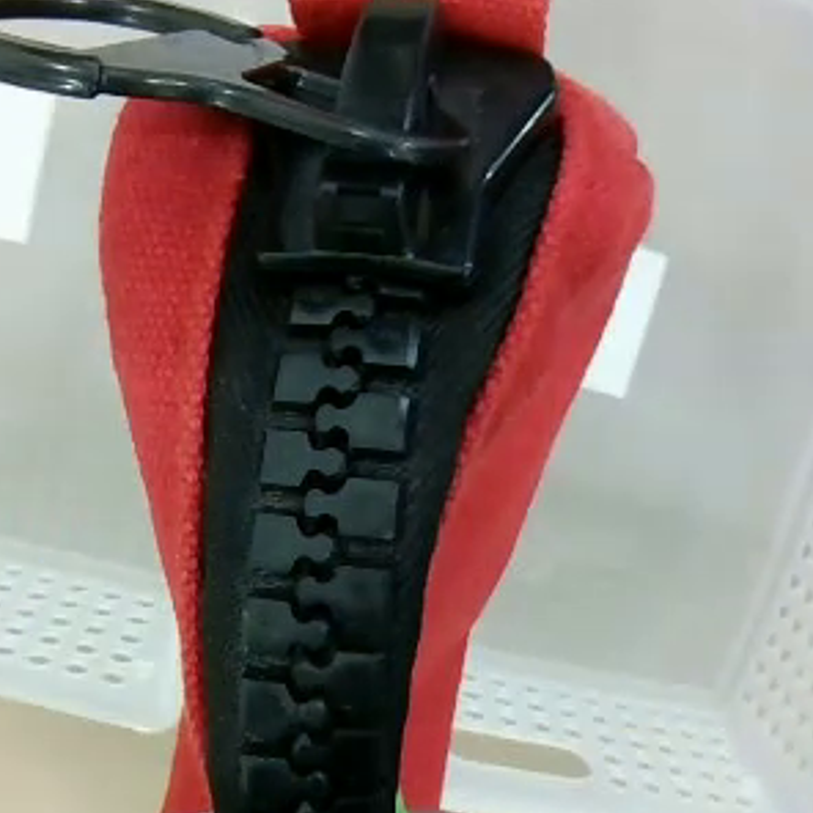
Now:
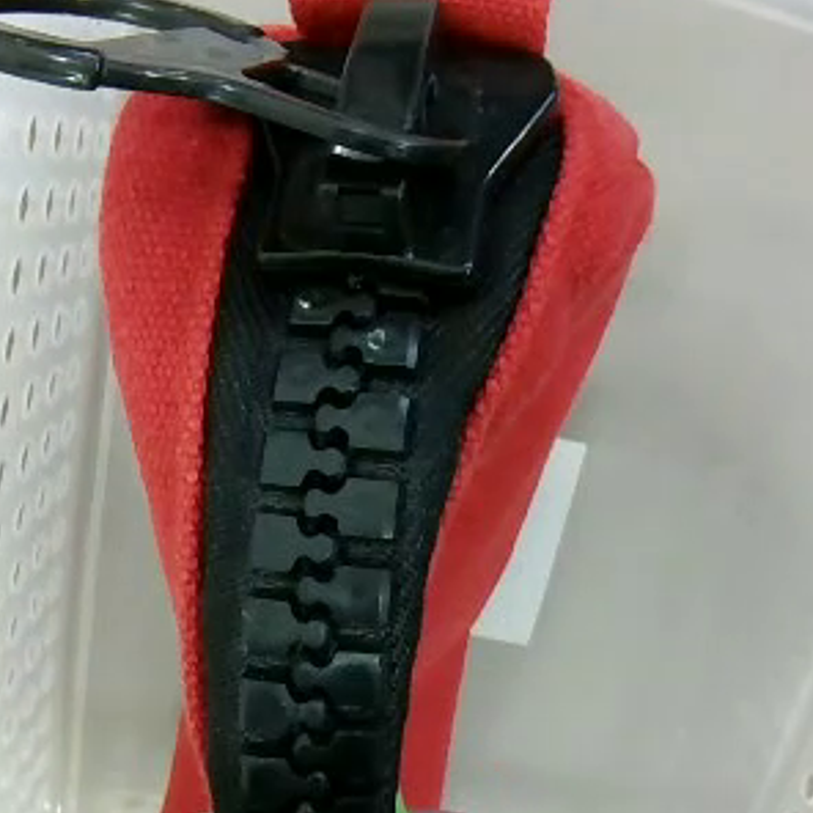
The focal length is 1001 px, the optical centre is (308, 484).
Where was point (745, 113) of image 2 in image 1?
[769, 64]
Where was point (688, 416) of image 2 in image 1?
[729, 253]
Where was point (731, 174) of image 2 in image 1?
[760, 101]
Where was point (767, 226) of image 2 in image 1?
[781, 135]
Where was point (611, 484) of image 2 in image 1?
[679, 294]
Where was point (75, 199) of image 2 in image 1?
hidden
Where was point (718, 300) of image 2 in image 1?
[749, 179]
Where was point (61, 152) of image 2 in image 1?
hidden
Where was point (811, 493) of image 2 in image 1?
[808, 314]
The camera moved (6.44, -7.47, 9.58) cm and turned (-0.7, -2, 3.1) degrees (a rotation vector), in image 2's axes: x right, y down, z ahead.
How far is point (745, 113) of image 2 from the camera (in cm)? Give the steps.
Same point in image 1: (769, 64)
Lens distortion: too large to triangulate
Estimated depth: about 19.1 cm
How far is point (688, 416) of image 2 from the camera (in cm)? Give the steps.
Same point in image 1: (729, 253)
Lens distortion: too large to triangulate
Estimated depth: about 21.1 cm
